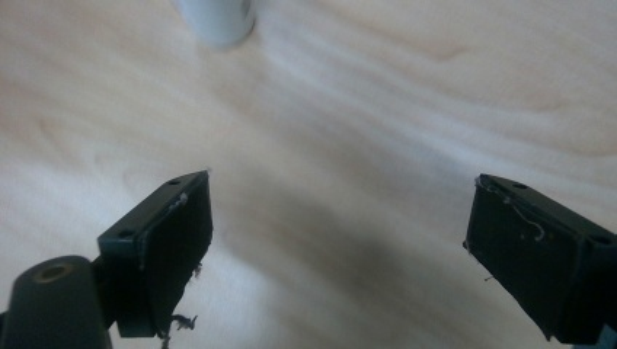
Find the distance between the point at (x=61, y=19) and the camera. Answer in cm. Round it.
Approximately 15 cm.
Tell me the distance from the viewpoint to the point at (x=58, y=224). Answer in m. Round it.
Around 0.13 m.
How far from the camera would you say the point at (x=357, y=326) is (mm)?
I'd estimate 129 mm.
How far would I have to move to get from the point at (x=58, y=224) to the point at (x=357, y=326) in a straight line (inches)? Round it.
It's about 5 in.
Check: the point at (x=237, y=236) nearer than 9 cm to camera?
nope
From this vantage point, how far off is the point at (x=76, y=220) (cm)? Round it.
Its depth is about 13 cm.
